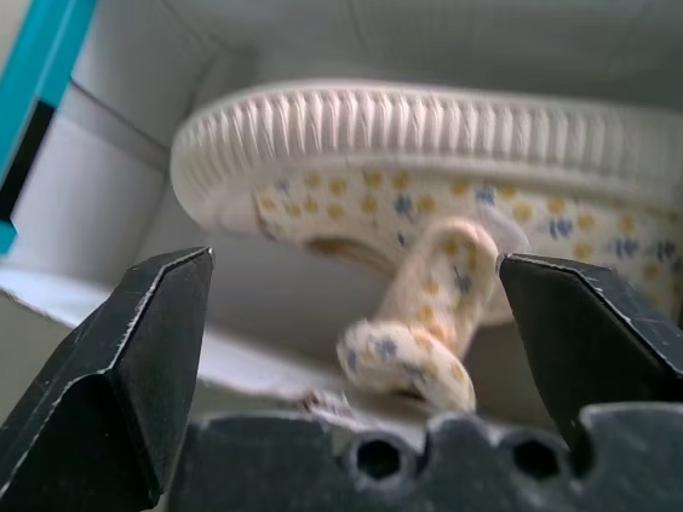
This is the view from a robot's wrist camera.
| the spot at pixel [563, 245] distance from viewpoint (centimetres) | 14 |
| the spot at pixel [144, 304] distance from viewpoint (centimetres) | 7 |
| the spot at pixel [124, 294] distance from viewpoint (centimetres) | 7 |
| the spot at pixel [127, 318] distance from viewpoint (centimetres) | 7 |
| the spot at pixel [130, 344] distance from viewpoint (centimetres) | 6 |
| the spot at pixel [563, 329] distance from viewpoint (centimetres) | 8 |
